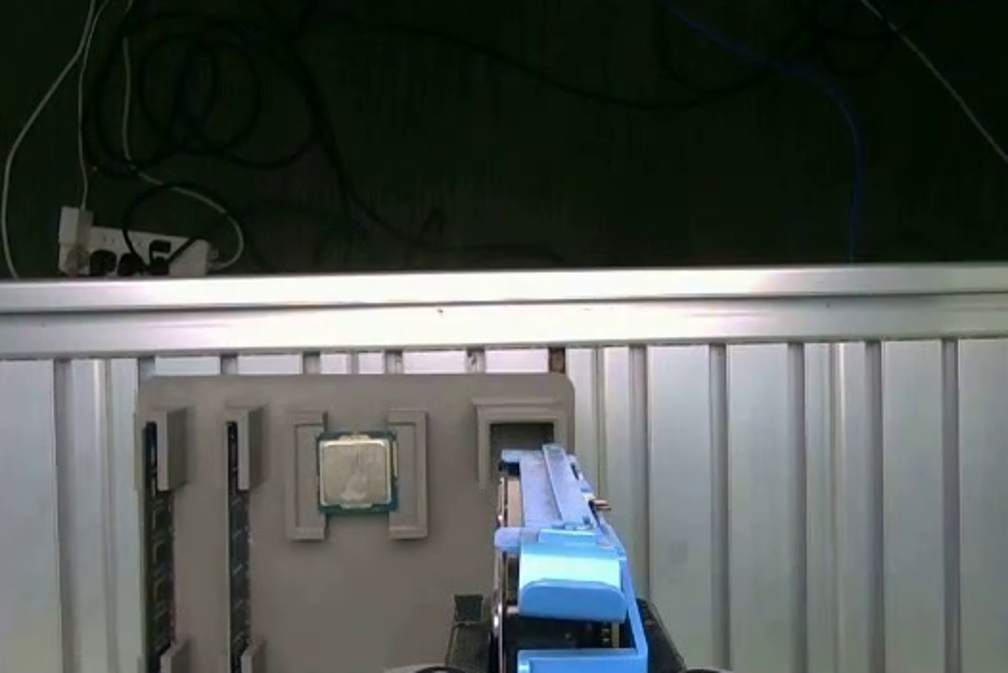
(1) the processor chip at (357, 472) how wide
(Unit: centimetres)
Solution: Looks like 3.5 centimetres.
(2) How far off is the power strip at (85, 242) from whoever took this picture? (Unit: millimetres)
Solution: 1175 millimetres from the camera.
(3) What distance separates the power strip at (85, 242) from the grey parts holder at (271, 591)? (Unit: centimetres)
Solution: Approximately 101.9 centimetres.
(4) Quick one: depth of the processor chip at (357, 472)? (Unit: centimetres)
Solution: Close to 34.8 centimetres.
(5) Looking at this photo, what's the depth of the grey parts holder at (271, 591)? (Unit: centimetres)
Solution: Close to 35.8 centimetres.
